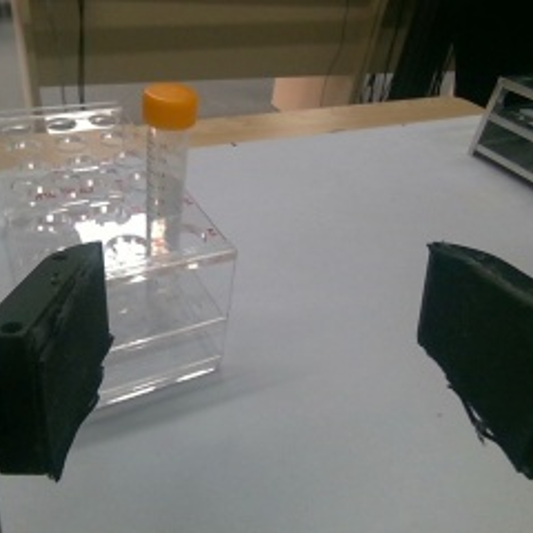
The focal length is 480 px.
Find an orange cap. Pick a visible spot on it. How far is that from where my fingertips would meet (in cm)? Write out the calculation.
Where the fingertips would meet: pixel (257, 275), depth ≈ 11.2 cm
Orange cap: pixel (172, 101), depth ≈ 17.5 cm
Ahead = object depth − fingertip depth = 17.5 − 11.2 = 6.3 cm
Right of the fingertips ≈ -2.5 cm
Down from the fingertips ≈ -6.2 cm
Straight-line distance = √(ahead² + right² + down²) = √(6.3² + (-2.5)² + (-6.2)²) = 9.2 cm
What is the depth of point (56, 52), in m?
1.36
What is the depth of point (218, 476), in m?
0.19
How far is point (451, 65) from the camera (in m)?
1.42
